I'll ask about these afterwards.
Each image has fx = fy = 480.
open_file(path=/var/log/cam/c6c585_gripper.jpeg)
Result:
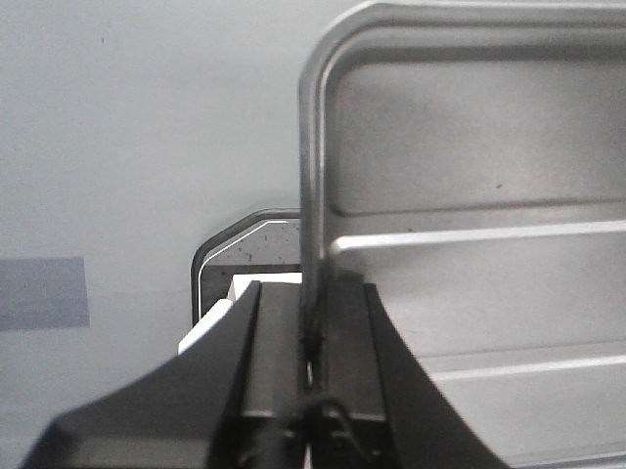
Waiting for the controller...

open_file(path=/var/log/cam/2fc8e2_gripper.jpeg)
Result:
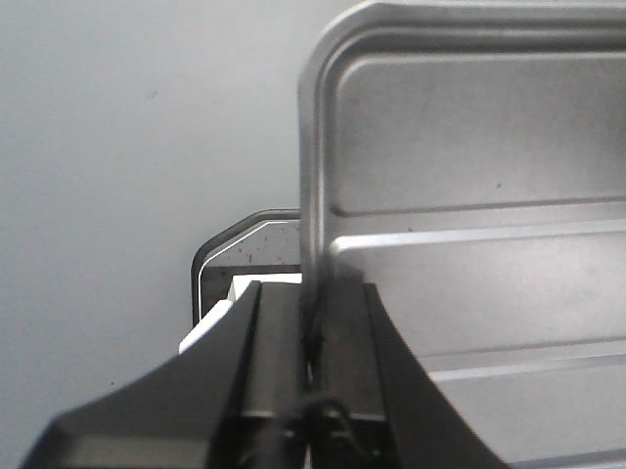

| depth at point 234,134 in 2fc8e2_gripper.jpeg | 90.2 cm. |
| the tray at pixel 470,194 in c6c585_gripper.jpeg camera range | 14.5 cm. |
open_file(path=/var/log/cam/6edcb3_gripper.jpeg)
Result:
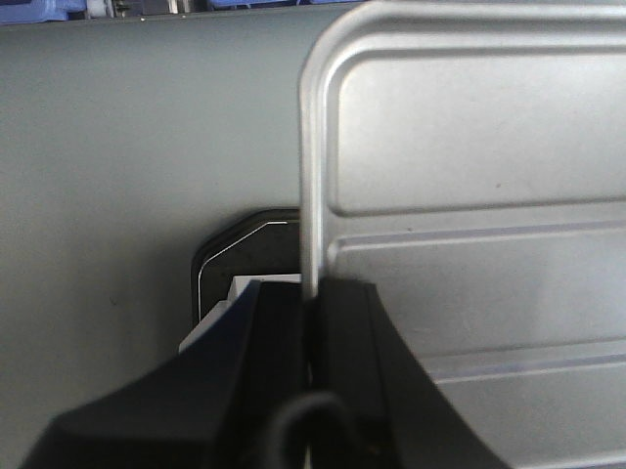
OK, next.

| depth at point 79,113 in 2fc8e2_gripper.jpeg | 94.6 cm. |
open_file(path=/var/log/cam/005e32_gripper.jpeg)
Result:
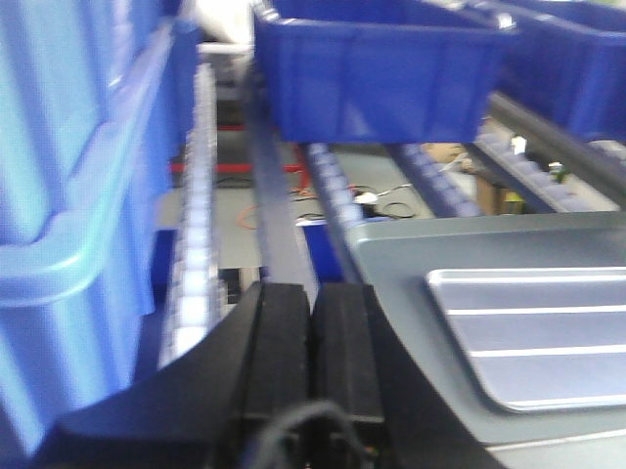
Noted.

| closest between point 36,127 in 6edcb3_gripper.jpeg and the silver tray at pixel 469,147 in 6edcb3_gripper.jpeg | The silver tray at pixel 469,147 in 6edcb3_gripper.jpeg. |
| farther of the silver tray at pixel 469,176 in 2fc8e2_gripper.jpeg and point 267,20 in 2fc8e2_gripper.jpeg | Point 267,20 in 2fc8e2_gripper.jpeg. |
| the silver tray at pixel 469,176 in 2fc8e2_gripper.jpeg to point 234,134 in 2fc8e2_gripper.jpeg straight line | 80.3 cm. |
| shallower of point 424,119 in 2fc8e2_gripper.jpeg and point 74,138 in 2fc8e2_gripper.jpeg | Point 424,119 in 2fc8e2_gripper.jpeg. |
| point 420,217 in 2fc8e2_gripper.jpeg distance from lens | 13.0 cm. |
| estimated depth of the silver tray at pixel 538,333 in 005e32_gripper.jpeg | 38.6 cm. |
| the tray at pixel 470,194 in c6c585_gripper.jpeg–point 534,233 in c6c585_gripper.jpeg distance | 2.4 cm. |
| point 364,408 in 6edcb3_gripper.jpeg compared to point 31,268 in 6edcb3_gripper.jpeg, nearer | Point 364,408 in 6edcb3_gripper.jpeg. |
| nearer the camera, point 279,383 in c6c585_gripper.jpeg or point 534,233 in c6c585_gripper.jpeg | Point 279,383 in c6c585_gripper.jpeg. |
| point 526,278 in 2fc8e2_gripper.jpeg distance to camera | 13.6 cm. |
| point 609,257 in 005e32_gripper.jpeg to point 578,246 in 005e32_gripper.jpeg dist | 2.9 cm. |
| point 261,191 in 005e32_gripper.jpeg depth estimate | 57.3 cm. |
